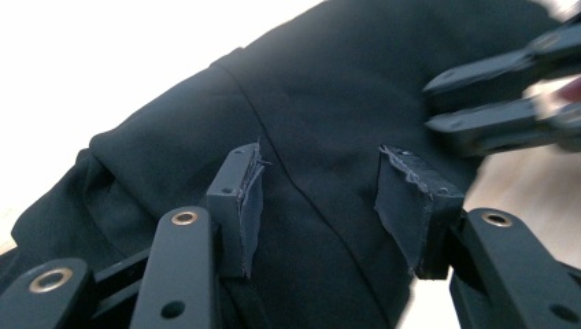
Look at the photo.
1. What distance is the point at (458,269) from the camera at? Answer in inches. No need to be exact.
3 inches
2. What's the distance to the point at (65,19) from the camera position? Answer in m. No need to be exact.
0.20 metres
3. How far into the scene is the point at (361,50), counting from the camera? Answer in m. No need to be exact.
0.14 metres
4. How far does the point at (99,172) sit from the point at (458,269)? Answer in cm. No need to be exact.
13 centimetres
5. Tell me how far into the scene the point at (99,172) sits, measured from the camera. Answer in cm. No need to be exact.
12 centimetres
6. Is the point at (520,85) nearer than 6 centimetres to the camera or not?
nope
